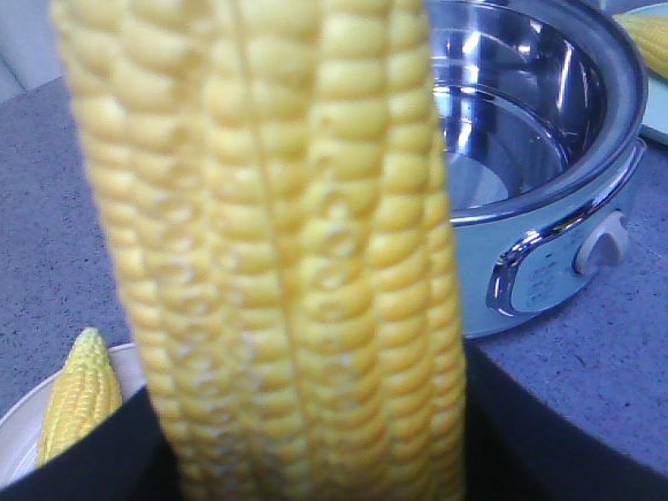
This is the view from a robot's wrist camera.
From where the picture was taken, point (130, 476) is about 7 cm away.
Between point (490, 254) and point (593, 482), the one more in the foreground is point (593, 482).
The photo places point (606, 430) at a depth of 33 cm.
